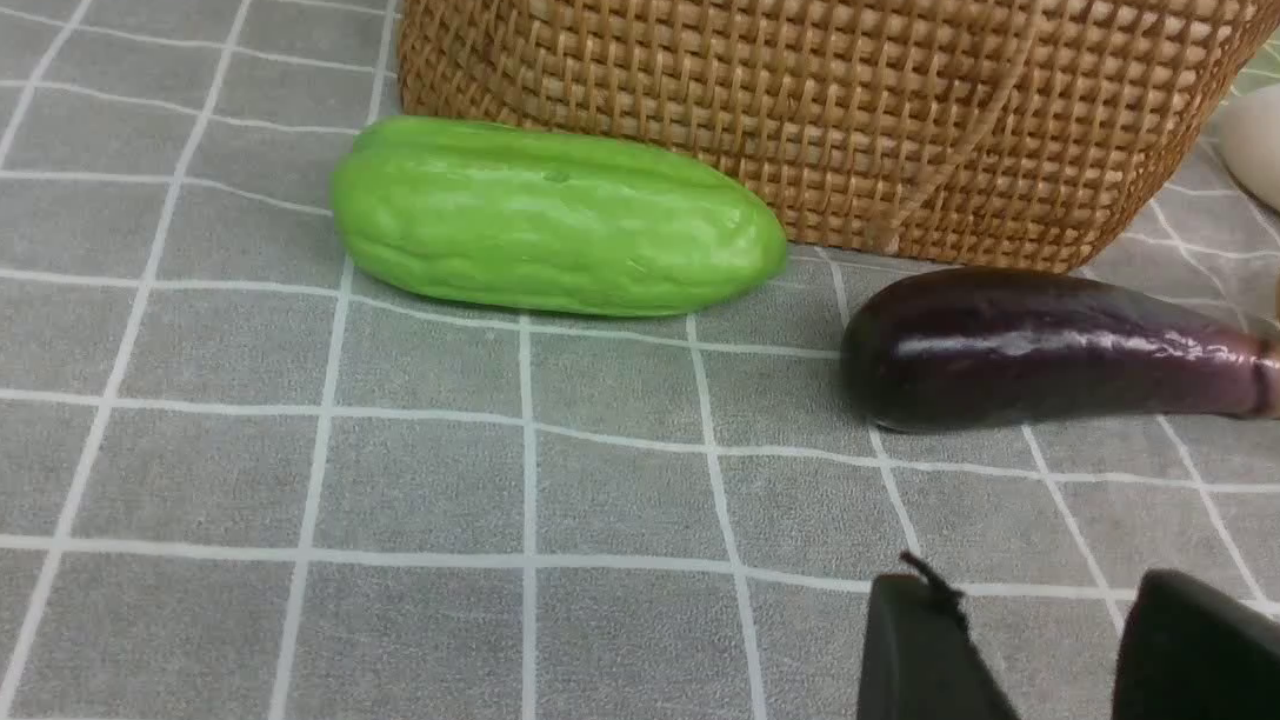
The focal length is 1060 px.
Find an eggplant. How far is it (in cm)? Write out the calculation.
Position in the image: (1051, 347)
Endpoints: (1070, 277), (1077, 418)
Size in pixels = sqrt((1077 - 1070)^2 + (418 - 277)^2) = 141 px
Real size ≈ 3.9 cm
Distance from the camera = focal length * real size / size in pixels = 1060 * 3.9 / 141 = 29.3 cm
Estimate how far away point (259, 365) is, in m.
0.265
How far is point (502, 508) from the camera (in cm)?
25.0
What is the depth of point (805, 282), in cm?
33.7
